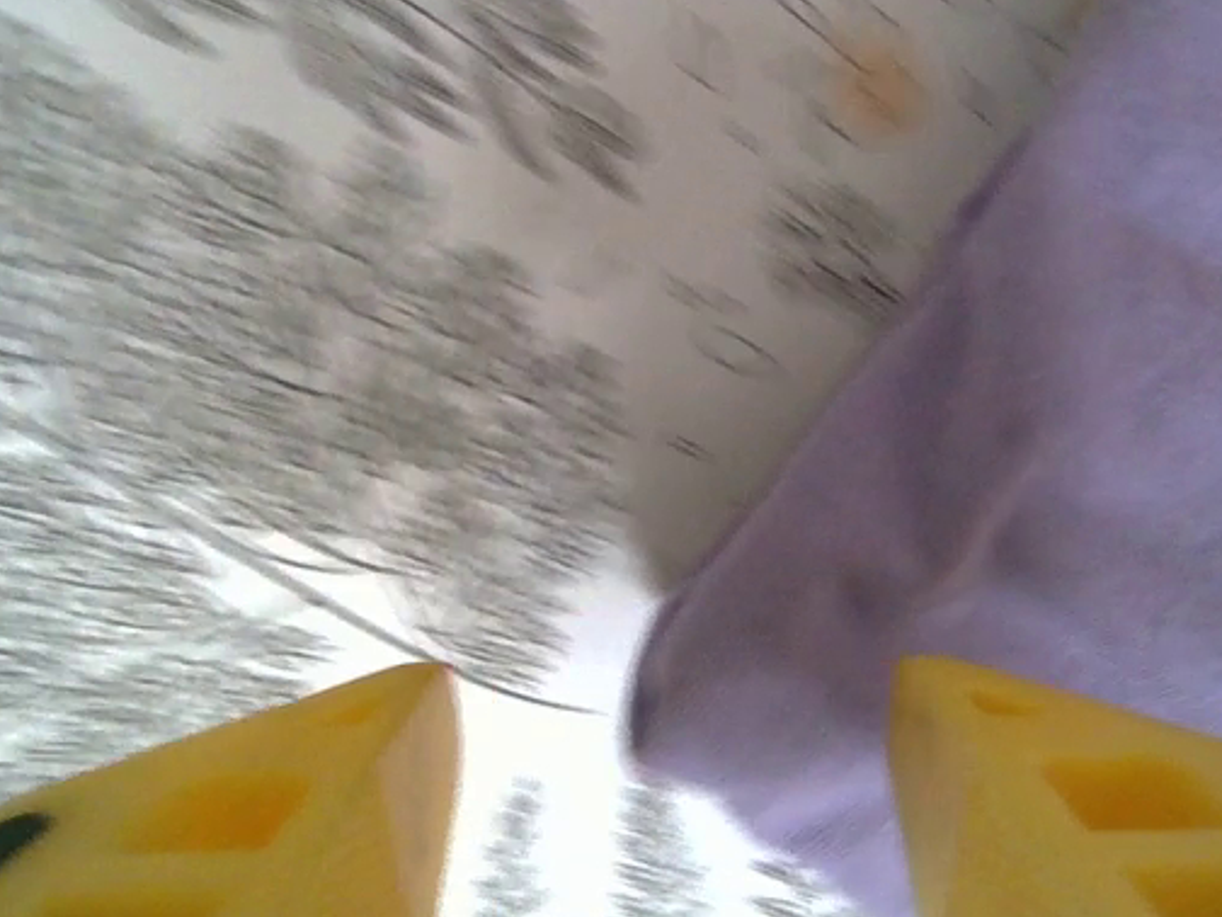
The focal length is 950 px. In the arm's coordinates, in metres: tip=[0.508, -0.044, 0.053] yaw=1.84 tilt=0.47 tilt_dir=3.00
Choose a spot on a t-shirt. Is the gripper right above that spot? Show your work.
T-shirt: pixel (1133, 379)
Spot straight below the gripper: (624, 610)
Gap right in the picture ~ 0.066 m
Gap up in the picture ~ 0.029 m
Picture right, in the arm's axes = (cos(yaw), sin(yaw)) = (cos(1.84), sin(1.84)) = (-0.266, 0.964)
Picture up, in the arm's axes = (-sin(yaw), cos(yaw)) = (-0.964, -0.266)
Move = gap right * picture right + gap up * picture up = 0.066 * (-0.266, 0.964) + 0.029 * (-0.964, -0.266) = (-0.046, 0.056) m
New position = tip + move = (0.508, -0.044) + (-0.046, 0.056) = (0.462, 0.012) m
Distance to move = sqrt((-0.046)**2 + 0.056**2) = 0.072 m
Lined up (within 0.02 m)? 0.072 >= 0.02, so no
